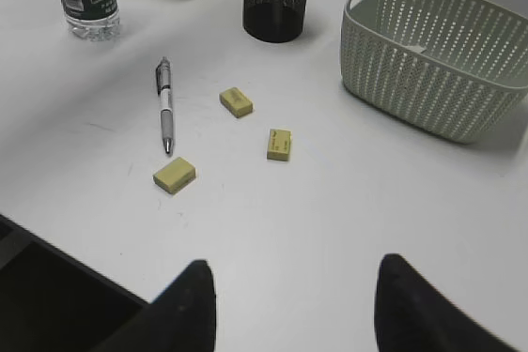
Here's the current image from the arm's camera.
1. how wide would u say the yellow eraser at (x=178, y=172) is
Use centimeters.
approximately 3.3 centimeters
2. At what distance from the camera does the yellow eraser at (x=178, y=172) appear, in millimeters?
approximately 416 millimeters
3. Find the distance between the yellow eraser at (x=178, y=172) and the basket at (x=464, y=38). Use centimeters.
approximately 36.4 centimeters
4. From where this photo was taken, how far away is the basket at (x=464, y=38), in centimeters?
approximately 54.1 centimeters
